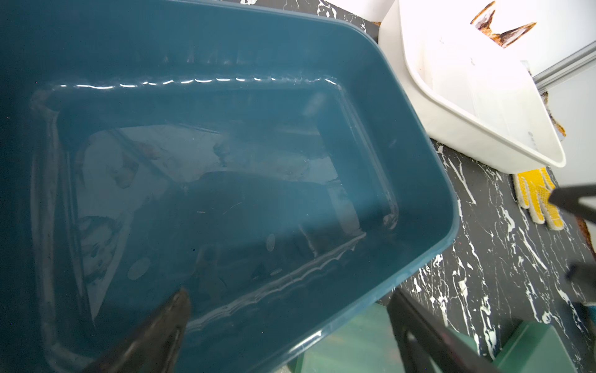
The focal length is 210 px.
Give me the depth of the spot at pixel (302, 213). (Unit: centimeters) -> ~21.3 centimeters
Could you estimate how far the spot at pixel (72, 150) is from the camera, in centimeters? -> ~16.3 centimeters
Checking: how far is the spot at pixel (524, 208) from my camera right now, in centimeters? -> ~38.6 centimeters
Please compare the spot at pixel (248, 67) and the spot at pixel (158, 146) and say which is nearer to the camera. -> the spot at pixel (158, 146)
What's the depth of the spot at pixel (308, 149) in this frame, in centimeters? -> ~23.8 centimeters
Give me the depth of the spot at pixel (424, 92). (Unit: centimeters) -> ~25.6 centimeters
